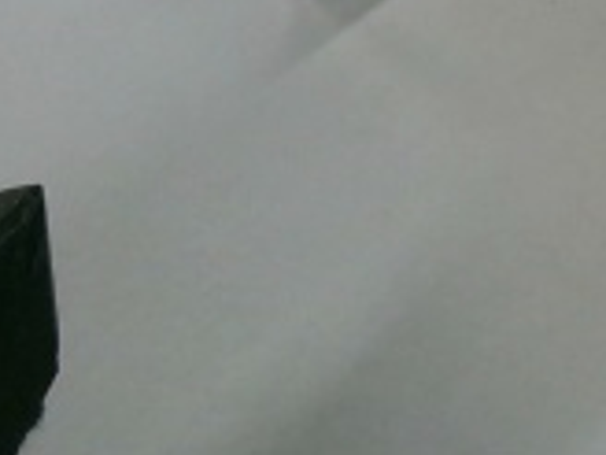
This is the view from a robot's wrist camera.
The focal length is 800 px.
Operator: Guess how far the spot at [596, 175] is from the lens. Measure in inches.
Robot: 7.1 inches
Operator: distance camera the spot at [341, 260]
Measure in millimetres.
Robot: 174 millimetres
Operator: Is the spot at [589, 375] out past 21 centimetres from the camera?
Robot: no
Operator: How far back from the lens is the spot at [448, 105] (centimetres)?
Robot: 19.2 centimetres
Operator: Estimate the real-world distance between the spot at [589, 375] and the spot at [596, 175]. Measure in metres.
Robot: 0.047 metres
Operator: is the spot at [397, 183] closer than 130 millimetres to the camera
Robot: no
